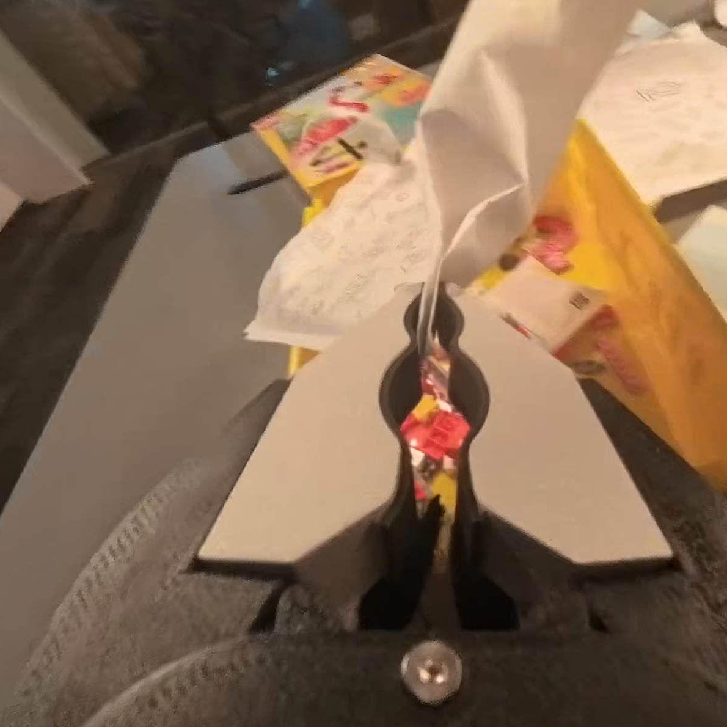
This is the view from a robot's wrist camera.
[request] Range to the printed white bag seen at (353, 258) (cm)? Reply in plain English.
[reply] The range from the camera to the printed white bag seen at (353, 258) is 20 cm.
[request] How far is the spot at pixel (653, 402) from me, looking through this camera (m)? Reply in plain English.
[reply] From where the picture was taken, the spot at pixel (653, 402) is about 0.28 m away.
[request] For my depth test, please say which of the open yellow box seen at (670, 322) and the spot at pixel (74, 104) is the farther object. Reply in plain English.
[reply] Of the open yellow box seen at (670, 322) and the spot at pixel (74, 104), the more distant from the viewpoint is the spot at pixel (74, 104).
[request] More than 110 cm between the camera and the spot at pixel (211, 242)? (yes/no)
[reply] No
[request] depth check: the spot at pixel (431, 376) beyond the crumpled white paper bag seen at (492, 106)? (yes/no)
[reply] Yes
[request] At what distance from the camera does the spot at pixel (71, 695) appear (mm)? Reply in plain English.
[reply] From the viewpoint of this photo, the spot at pixel (71, 695) is 59 mm away.
